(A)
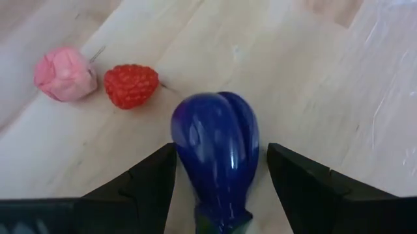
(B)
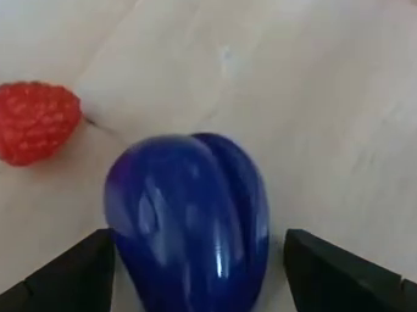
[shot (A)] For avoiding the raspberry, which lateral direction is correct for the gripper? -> right
